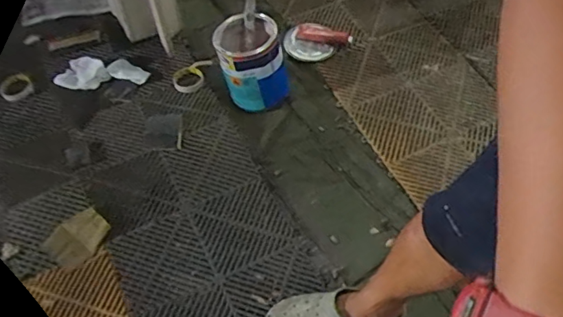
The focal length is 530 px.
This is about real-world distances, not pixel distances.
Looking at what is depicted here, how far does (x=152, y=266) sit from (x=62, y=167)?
1.176 ft

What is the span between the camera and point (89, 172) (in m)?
1.315

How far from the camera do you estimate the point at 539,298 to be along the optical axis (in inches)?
10.71

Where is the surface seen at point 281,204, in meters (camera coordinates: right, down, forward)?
(-0.001, 0.111, 1.297)

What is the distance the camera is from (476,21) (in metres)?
1.642

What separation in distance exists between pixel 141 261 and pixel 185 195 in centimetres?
19.0

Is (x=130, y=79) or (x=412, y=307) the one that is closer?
(x=412, y=307)

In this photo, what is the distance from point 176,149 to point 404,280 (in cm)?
72.8

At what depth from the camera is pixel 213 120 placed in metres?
1.427

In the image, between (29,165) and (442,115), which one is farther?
(442,115)

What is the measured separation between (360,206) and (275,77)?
0.402 m

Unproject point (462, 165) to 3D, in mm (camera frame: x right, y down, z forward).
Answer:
(459, 17, 1355)

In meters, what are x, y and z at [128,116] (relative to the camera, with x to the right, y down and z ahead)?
(-0.406, -0.110, 1.417)

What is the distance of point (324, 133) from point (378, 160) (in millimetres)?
160

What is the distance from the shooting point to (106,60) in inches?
61.11

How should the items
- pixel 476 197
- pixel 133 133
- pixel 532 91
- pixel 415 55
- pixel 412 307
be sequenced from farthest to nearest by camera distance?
pixel 415 55 → pixel 133 133 → pixel 412 307 → pixel 476 197 → pixel 532 91

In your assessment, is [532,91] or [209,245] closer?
[532,91]

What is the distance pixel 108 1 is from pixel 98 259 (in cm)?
89.7

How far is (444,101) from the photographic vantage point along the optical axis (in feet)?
4.853

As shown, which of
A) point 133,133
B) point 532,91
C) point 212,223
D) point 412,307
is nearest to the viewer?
point 532,91

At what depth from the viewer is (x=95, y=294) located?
1156 millimetres

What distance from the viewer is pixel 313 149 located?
1389 mm

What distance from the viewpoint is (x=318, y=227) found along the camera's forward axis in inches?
49.85
